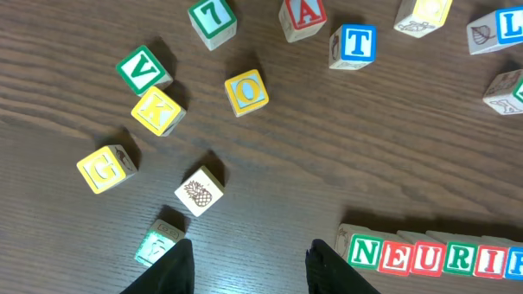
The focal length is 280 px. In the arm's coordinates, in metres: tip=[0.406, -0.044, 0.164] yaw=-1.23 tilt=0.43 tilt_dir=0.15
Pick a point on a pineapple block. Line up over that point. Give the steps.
Pineapple block: pixel (199, 191)
Going straight down, the gripper lands at: (230, 186)
Offset right in the picture ≈ -0.028 m
Offset up in the picture ≈ 0.000 m
Picture right, in the arm's axes = (cos(yaw), sin(yaw)) = (cos(-1.23), sin(-1.23)) = (0.334, -0.942)
Picture up, in the arm's axes = (-sin(yaw), cos(yaw)) = (0.942, 0.334)
Move = offset right × picture right + offset up × picture up = -0.028 × (0.334, -0.942) + 0.000 × (0.942, 0.334) = (-0.009, 0.026) m
Goal = tip + move = (0.406, -0.044) + (-0.009, 0.026) = (0.397, -0.018) m
Length of the move = √((-0.009)² + 0.026²) = 0.028 m
Lined up before the move (within 0.02 m)? 0.028 ≥ 0.02, so no
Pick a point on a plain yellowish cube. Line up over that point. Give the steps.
Plain yellowish cube: pixel (156, 111)
Going straight down, the gripper lands at: (230, 186)
Offset right in the picture ≈ -0.062 m
Offset up in the picture ≈ 0.065 m
Picture right, in the arm's axes = (cos(yaw), sin(yaw)) = (cos(-1.23), sin(-1.23)) = (0.334, -0.942)
Picture up, in the arm's axes = (-sin(yaw), cos(yaw)) = (0.942, 0.334)
Move = offset right × picture right + offset up × picture up = -0.062 × (0.334, -0.942) + 0.065 × (0.942, 0.334) = (0.041, 0.080) m
Goal = tip + move = (0.406, -0.044) + (0.041, 0.080) = (0.447, 0.036) m
Length of the move = √(0.041² + 0.080²) = 0.090 m
Lined up before the move (within 0.02 m)? 0.090 ≥ 0.02, so no
